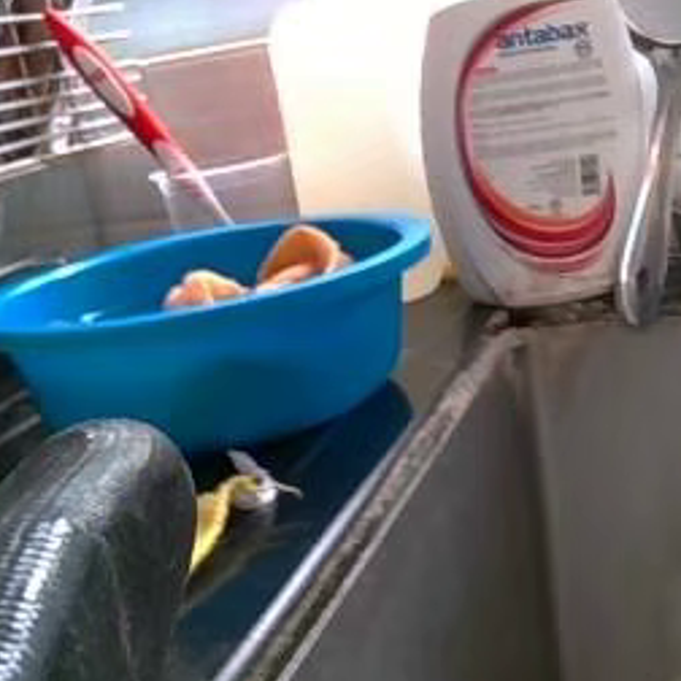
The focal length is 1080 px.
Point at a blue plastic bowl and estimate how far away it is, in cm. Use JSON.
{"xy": [201, 317], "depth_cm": 31.2}
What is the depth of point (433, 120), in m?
0.455
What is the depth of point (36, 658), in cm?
6.3
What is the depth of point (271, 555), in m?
0.273
